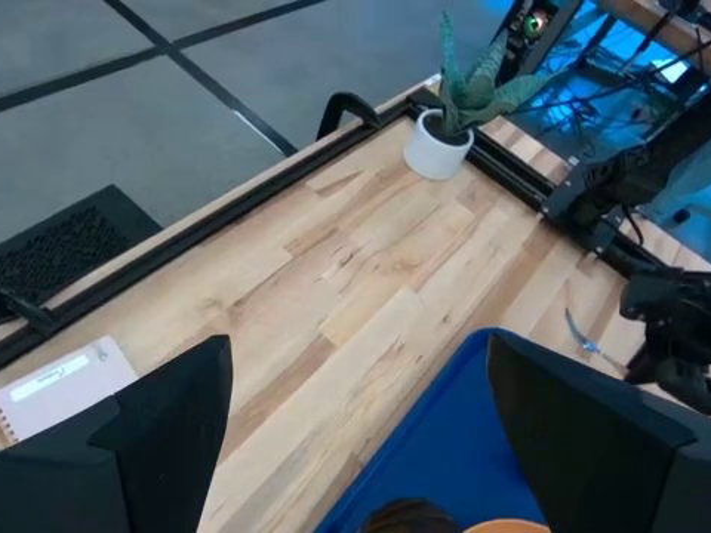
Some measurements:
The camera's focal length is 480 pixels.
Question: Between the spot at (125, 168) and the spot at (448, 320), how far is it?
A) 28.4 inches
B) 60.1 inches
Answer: B

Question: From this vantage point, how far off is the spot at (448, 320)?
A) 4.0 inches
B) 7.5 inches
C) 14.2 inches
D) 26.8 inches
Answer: D

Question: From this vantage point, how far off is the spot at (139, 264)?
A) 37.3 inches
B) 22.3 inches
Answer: B

